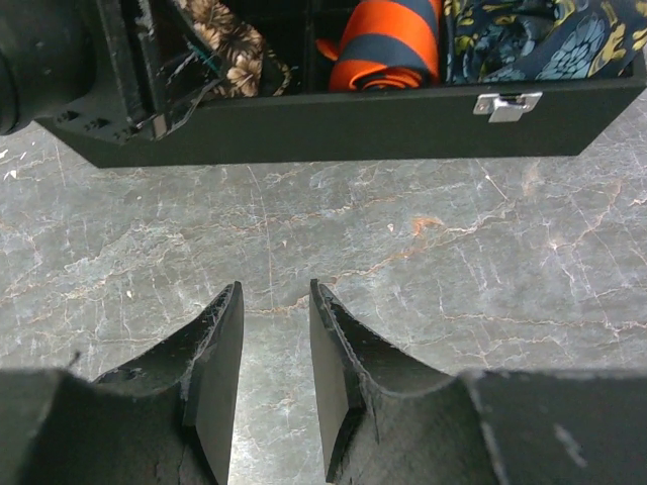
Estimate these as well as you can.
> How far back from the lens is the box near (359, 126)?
10.7in.
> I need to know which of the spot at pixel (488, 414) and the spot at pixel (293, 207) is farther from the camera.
The spot at pixel (293, 207).
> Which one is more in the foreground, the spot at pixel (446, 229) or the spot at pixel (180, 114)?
The spot at pixel (180, 114).
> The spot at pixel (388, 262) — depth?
11.6in.
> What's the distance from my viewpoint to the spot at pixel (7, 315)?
12.1in.
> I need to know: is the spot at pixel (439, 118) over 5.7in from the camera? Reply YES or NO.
YES.
